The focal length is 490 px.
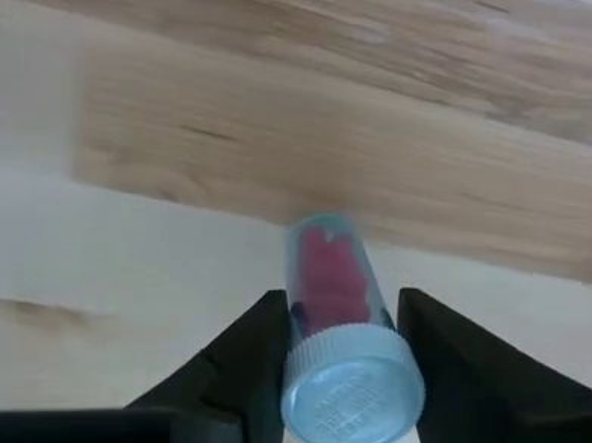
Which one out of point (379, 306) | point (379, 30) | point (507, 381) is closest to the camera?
point (507, 381)

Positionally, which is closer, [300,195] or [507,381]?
[507,381]

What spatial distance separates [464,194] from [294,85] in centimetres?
5.9

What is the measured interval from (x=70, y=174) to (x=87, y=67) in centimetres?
3.0

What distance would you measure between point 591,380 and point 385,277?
0.096 m

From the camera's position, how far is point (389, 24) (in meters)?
0.123

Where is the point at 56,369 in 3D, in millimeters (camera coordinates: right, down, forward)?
(-81, 50, 163)

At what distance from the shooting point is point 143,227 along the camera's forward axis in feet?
0.468

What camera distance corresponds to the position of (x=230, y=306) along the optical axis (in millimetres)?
156

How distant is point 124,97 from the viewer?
0.414 feet

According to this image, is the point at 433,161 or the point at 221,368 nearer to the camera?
the point at 221,368

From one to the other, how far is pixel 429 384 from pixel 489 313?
93 mm

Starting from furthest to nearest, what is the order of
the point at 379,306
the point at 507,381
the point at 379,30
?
the point at 379,30 > the point at 379,306 > the point at 507,381

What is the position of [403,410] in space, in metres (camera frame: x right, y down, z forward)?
(0.018, 0.032, 0.082)

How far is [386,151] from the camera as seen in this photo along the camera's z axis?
0.137 m

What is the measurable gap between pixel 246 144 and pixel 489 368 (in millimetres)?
88

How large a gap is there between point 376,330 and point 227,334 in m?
0.025

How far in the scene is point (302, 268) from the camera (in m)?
0.117

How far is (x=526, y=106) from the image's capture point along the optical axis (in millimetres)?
134

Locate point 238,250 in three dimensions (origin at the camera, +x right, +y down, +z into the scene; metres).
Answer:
(-0.017, 0.009, 0.148)

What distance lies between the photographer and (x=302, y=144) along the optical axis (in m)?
0.135

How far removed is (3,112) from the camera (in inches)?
4.95

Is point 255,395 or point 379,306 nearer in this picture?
point 255,395
